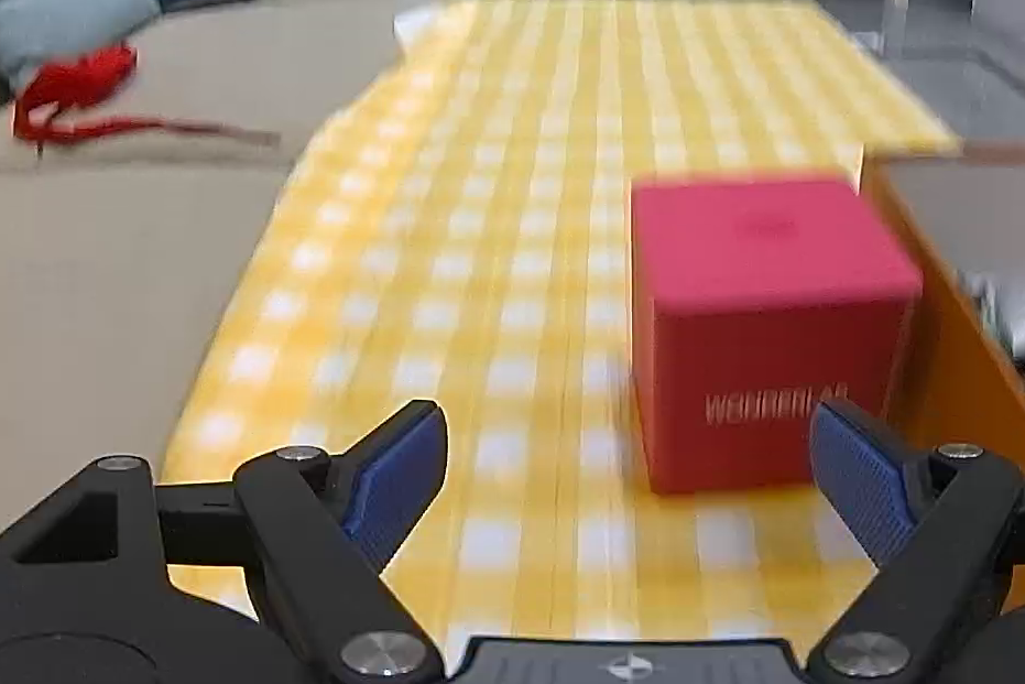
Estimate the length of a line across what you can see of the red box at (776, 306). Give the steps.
True size ~ 14.7 cm
Edge pixels: (772, 180), (782, 483)
Size in pixels = sqrt((782 - 772)**2 + (483 - 180)**2) = 303 px
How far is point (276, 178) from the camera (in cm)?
71.1
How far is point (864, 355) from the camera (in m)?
0.33
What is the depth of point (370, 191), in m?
0.66
